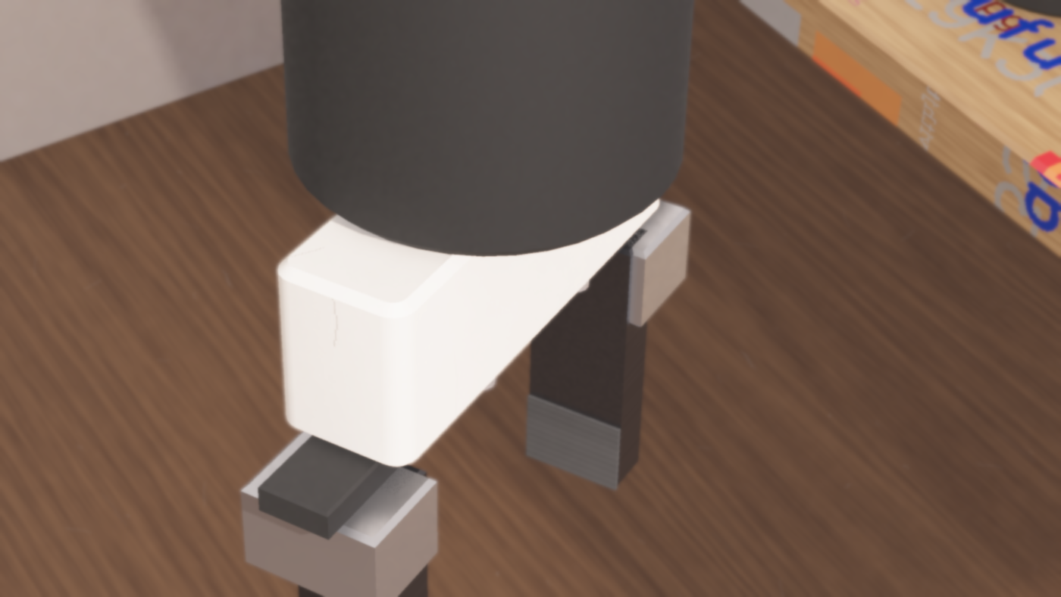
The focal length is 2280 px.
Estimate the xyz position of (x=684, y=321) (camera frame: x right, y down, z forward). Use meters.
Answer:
(0.133, 0.020, 1.962)

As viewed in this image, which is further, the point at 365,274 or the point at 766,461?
the point at 766,461

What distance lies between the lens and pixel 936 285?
2004 mm

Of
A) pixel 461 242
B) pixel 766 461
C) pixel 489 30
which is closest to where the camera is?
pixel 489 30

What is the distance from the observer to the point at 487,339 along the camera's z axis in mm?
391

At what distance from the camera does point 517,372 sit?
75.23 inches

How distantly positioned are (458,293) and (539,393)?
105 mm

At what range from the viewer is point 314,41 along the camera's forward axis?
35.9 cm

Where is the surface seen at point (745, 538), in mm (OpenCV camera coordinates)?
(167, 187, 1775)

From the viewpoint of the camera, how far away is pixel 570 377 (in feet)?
1.538

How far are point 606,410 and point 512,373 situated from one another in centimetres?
144.2

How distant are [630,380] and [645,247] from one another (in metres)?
0.034

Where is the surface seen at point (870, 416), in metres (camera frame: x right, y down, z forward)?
(0.280, 0.097, 1.880)

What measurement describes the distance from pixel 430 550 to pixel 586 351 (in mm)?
80

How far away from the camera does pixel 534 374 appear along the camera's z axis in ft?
1.554

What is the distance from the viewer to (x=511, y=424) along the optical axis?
186.4cm

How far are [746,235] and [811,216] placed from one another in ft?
0.221

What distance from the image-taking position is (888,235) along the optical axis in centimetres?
205.4

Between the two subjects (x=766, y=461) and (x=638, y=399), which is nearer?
(x=638, y=399)

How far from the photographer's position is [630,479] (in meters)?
1.821

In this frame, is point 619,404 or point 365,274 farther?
point 619,404

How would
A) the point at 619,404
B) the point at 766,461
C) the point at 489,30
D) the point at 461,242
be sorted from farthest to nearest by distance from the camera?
1. the point at 766,461
2. the point at 619,404
3. the point at 461,242
4. the point at 489,30

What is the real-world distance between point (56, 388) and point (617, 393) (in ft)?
4.858
